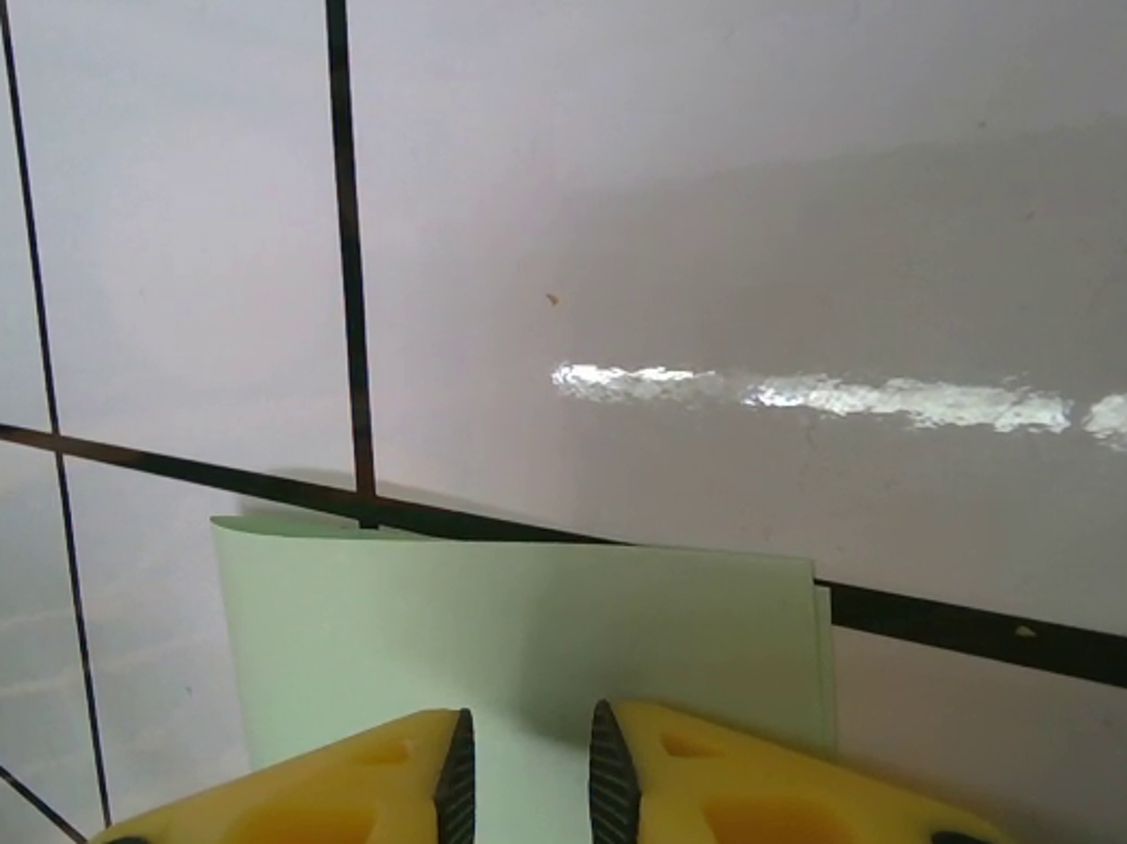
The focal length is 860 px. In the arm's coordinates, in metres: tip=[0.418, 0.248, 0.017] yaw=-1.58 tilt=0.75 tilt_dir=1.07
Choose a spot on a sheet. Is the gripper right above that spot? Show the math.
Sheet: pixel (521, 607)
Spot straight below the gripper: (570, 729)
Error right in the picture ≈ -0.007 m
Error up in the picture ≈ 0.013 m
Picture right, in the arm's axes = (cos(yaw), sin(yaw)) = (cos(-1.58), sin(-1.58)) = (-0.009, -1.000)
Picture up, in the arm's axes = (-sin(yaw), cos(yaw)) = (1.000, -0.009)
Move = error right × picture right + error up × picture up = -0.007 × (-0.009, -1.000) + 0.013 × (1.000, -0.009) = (0.013, 0.007) m
Target = tip + move = (0.418, 0.248) + (0.013, 0.007) = (0.431, 0.255) m
Distance to move = √(0.013² + 0.007²) = 0.015 m
Lined up (within 0.02 m)? 0.015 < 0.02, so yes
